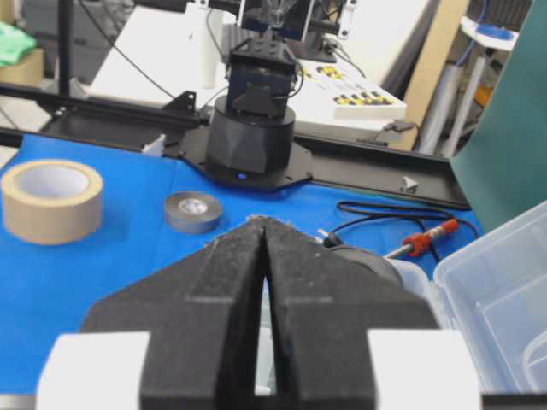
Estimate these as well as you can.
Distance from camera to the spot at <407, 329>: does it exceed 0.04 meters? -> yes
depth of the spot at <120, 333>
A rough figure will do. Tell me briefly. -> I'd say 0.08 meters.
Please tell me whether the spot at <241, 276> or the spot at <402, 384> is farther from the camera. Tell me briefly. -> the spot at <241, 276>
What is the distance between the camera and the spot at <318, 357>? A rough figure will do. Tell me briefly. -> About 0.08 meters.
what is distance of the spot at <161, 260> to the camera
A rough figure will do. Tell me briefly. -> The spot at <161, 260> sits about 0.60 meters away.
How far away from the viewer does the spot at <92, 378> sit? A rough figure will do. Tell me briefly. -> Looks like 0.07 meters.
